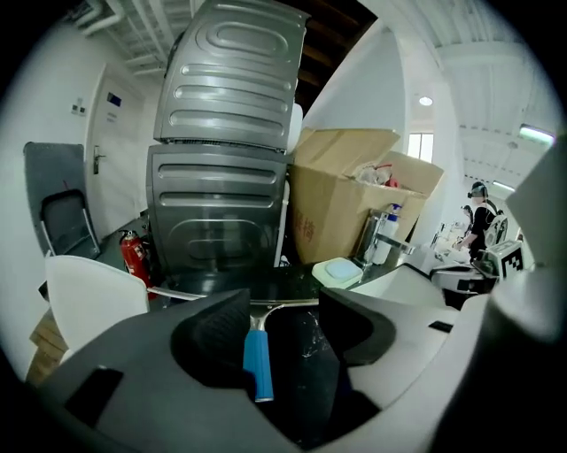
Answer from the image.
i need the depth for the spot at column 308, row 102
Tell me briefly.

The estimated depth of the spot at column 308, row 102 from the camera is 136.0 centimetres.

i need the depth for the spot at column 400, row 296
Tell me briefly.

The estimated depth of the spot at column 400, row 296 from the camera is 34.6 centimetres.

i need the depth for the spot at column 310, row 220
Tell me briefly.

The estimated depth of the spot at column 310, row 220 from the camera is 51.3 centimetres.

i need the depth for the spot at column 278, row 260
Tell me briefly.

The estimated depth of the spot at column 278, row 260 from the camera is 65.2 centimetres.

